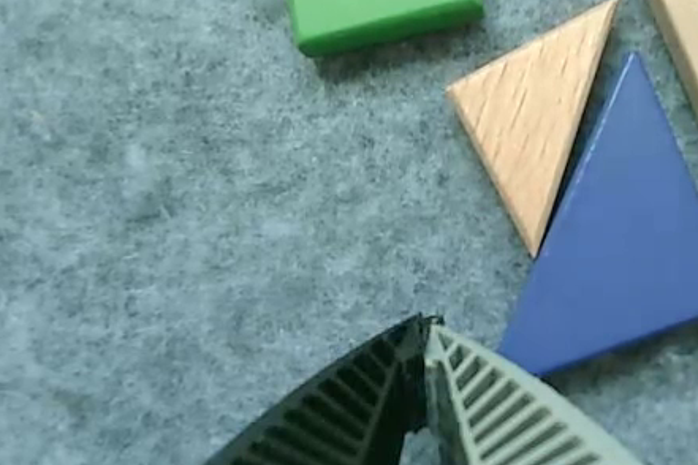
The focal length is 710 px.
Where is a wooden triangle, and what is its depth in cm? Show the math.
Location: (519, 105)
Edge pixels: (449, 86), (576, 127)
Size in the image = sqrt((576 - 449)**2 + (127 - 86)**2) = 133 px
Real size ~ 2.3 cm
Distance = focal length * real size / size in the image = 710 * 2.3 / 133 = 12.3 cm
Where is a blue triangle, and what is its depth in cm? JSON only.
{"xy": [629, 268], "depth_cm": 12.0}
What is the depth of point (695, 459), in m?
0.12
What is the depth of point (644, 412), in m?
0.13
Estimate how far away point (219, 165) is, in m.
0.14
